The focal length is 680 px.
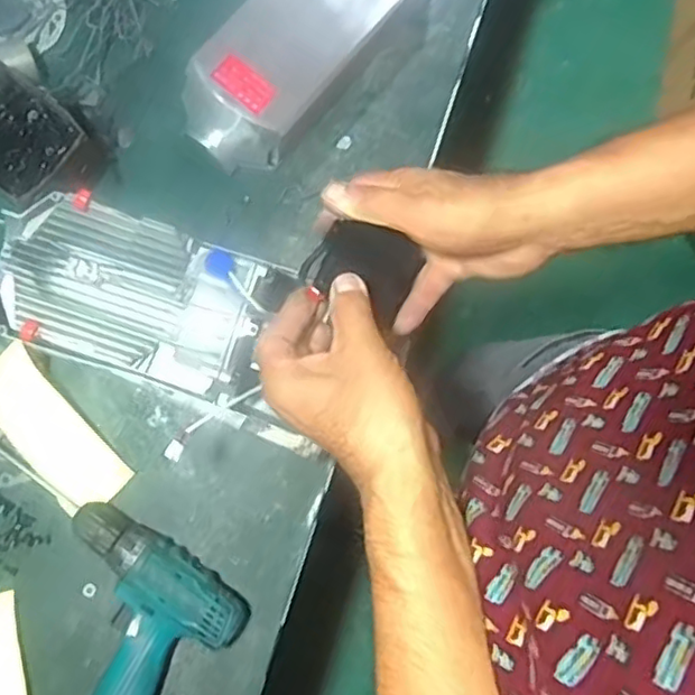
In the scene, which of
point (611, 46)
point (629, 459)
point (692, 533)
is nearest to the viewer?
point (692, 533)

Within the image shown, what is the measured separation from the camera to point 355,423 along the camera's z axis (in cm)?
38.2

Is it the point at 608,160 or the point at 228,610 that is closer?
the point at 608,160

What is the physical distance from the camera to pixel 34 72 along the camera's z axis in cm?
68.1

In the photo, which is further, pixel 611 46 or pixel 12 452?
pixel 611 46

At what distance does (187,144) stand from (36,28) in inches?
8.73

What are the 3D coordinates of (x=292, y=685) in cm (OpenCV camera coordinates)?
(-12.9, 71.7, 152.6)

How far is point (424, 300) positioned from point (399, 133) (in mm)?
344

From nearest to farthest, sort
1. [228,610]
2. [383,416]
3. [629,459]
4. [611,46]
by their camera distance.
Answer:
[629,459], [383,416], [228,610], [611,46]

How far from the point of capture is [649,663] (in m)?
0.25

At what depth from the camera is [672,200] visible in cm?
38.8

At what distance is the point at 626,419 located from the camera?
1.117 feet

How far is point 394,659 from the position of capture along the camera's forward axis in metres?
0.35

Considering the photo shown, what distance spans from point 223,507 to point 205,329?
24.2 centimetres

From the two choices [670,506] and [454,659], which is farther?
[454,659]

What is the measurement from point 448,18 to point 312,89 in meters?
0.22

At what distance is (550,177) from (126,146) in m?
0.50

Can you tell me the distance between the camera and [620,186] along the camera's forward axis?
38.8 centimetres

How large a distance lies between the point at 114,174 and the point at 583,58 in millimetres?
1328

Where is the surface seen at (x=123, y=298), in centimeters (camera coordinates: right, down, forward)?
(-18.4, -4.1, 54.0)

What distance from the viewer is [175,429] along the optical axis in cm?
70.7

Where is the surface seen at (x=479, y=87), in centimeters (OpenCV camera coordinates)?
(28.7, -58.2, 152.7)

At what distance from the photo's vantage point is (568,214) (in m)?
0.40
